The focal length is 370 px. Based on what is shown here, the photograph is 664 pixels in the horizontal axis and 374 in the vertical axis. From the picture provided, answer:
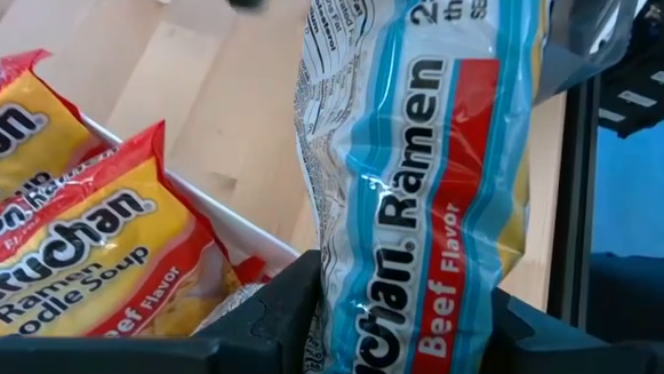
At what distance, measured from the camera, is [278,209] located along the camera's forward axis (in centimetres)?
25.1

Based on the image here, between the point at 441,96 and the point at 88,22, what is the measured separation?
0.965ft

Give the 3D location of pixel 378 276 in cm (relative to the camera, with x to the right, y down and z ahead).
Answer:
(0.9, 1.6, 6.8)

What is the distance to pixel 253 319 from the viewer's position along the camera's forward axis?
64 mm

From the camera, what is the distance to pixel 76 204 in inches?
5.51

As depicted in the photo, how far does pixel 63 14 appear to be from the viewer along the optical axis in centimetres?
26.4

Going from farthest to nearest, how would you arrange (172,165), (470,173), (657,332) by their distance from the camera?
(657,332) > (172,165) > (470,173)

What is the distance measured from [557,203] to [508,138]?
276 mm

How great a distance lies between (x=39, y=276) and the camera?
0.14m

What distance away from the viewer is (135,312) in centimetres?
17.2

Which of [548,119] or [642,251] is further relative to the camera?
[642,251]

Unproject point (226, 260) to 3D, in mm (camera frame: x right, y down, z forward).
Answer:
(-57, 40, 200)

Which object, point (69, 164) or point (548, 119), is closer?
point (69, 164)

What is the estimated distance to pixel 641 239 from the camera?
3.982 ft

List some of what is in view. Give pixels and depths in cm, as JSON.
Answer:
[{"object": "blue-yellow Maruchan beef packet", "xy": [423, 184], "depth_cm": 6.7}]

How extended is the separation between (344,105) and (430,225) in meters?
0.03

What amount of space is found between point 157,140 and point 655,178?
1.69 metres

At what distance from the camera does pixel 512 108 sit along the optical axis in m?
0.07
